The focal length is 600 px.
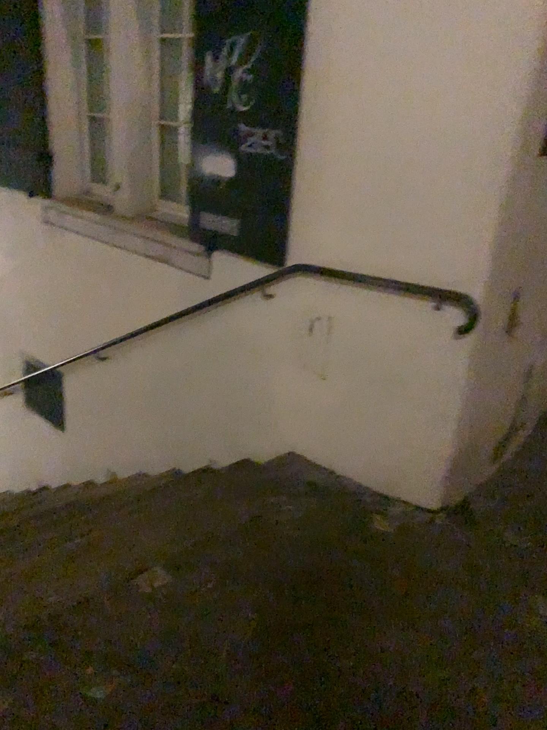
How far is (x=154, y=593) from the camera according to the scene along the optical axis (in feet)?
6.18

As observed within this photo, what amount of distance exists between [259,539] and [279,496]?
30 centimetres

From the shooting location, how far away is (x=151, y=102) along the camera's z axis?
324cm

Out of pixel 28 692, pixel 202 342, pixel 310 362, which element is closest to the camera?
pixel 28 692

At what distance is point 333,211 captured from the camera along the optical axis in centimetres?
239

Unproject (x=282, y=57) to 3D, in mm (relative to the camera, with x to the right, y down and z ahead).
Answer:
(37, -1165, 2352)

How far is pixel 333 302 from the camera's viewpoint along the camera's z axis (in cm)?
250

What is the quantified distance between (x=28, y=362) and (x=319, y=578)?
3.58m

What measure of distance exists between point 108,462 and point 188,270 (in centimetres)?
167

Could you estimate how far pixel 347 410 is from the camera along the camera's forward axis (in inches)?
100

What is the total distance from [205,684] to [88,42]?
11.3 ft

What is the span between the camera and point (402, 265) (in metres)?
2.24

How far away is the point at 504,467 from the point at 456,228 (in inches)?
44.5

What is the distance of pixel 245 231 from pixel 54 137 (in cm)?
170

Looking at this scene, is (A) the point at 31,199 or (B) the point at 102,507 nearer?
(B) the point at 102,507

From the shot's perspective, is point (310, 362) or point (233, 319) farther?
point (233, 319)

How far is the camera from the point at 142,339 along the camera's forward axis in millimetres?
3564

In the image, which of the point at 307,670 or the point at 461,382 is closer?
the point at 307,670

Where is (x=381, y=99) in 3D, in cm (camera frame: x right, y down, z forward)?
(38, -90, 213)

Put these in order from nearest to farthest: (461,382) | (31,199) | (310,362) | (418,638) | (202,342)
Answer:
(418,638)
(461,382)
(310,362)
(202,342)
(31,199)

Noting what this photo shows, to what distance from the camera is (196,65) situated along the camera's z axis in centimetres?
268

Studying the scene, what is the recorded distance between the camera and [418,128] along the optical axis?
2.05 meters

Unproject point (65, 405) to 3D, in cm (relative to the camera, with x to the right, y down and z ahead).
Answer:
(-152, 35, 445)
